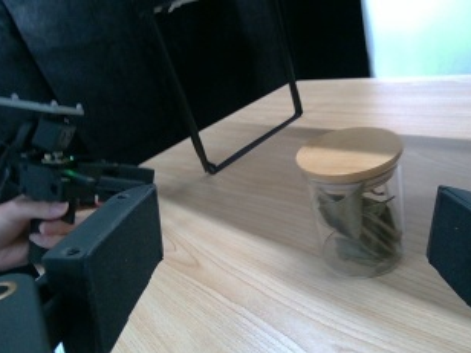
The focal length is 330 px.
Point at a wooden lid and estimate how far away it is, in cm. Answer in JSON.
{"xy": [352, 155], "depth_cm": 20.4}
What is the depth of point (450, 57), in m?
1.652
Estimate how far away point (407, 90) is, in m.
0.521
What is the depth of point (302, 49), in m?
1.604
